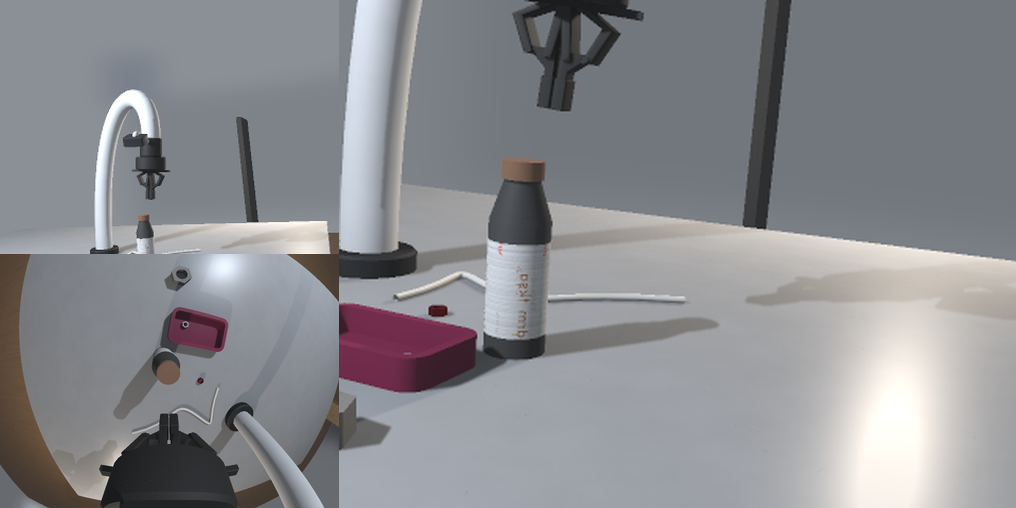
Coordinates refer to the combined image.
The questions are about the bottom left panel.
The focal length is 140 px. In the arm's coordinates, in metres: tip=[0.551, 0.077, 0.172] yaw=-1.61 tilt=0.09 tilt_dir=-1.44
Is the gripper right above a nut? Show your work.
Nut: pixel (202, 381)
Going straight down, the gripper lands at: (161, 377)
Gap right in the image ≈ 0.093 m
Gap up in the image ≈ -0.010 m
Image right, in the arm's axes = (cos(yaw), sin(yaw)) = (cos(-1.61), sin(-1.61)) = (-0.039, -0.999)
Image up, in the arm's axes = (-sin(yaw), cos(yaw)) = (0.999, -0.039)
Move = gap right × image right + gap up × image up = 0.093 × (-0.039, -0.999) + (-0.010) × (0.999, -0.039) = (-0.014, -0.093) m
Target = tip + move = (0.551, 0.077) + (-0.014, -0.093) = (0.537, -0.016) m
Distance to move = √((-0.014)² + (-0.093)²) = 0.094 m
Lined up (within 0.02 m)? 0.094 ≥ 0.02, so no
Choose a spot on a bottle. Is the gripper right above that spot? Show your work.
Bottle: pixel (166, 367)
Going straight down, the gripper lands at: (161, 377)
Gap right in the image ≈ 0.001 m
Gap up in the image ≈ 0.055 m
Image right, in the arm's axes = (cos(yaw), sin(yaw)) = (cos(-1.61), sin(-1.61)) = (-0.039, -0.999)
Image up, in the arm's axes = (-sin(yaw), cos(yaw)) = (0.999, -0.039)
Move = gap right × image right + gap up × image up = 0.001 × (-0.039, -0.999) + 0.055 × (0.999, -0.039) = (0.055, -0.003) m
Target = tip + move = (0.551, 0.077) + (0.055, -0.003) = (0.606, 0.074) m
Distance to move = √(0.055² + (-0.003)²) = 0.055 m
Lined up (within 0.02 m)? 0.055 ≥ 0.02, so no
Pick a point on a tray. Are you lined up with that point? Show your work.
Tray: pixel (197, 329)
Going straight down, the gripper lands at: (161, 377)
Gap right in the image ≈ 0.079 m
Gap up in the image ≈ 0.109 m
Image right, in the arm's axes = (cos(yaw), sin(yaw)) = (cos(-1.61), sin(-1.61)) = (-0.039, -0.999)
Image up, in the arm's axes = (-sin(yaw), cos(yaw)) = (0.999, -0.039)
Move = gap right × image right + gap up × image up = 0.079 × (-0.039, -0.999) + 0.109 × (0.999, -0.039) = (0.106, -0.083) m
Target = tip + move = (0.551, 0.077) + (0.106, -0.083) = (0.657, -0.006) m
Distance to move = √(0.106² + (-0.083)²) = 0.135 m
Lined up (within 0.02 m)? 0.135 ≥ 0.02, so no
